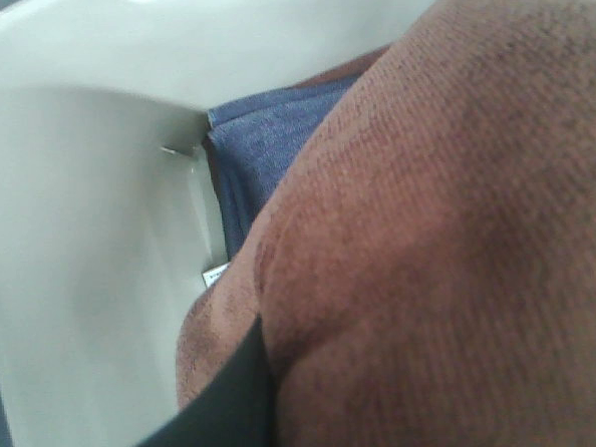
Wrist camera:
The distance between the lens and the blue towel at [261, 151] is 0.337 m.
The surface at [244, 107] sits 0.333 m from the camera.
Along the camera's viewing axis, the surface at [285, 108] is 0.332 m out.
Along the optical axis, the surface at [126, 135] is offset behind the surface at [71, 115] by 0.045 m.
The straight-line distance between the surface at [126, 135] and the blue towel at [261, 151] is 0.087 m.
